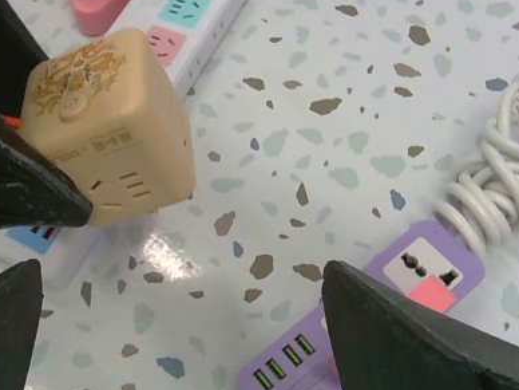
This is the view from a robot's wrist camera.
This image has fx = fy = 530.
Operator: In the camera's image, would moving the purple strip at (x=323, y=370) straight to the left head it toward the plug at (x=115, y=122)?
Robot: yes
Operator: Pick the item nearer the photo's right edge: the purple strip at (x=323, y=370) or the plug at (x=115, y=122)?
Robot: the purple strip
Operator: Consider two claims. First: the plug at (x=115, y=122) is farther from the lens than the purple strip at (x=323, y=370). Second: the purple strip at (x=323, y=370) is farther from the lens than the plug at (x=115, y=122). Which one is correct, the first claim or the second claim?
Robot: the second claim
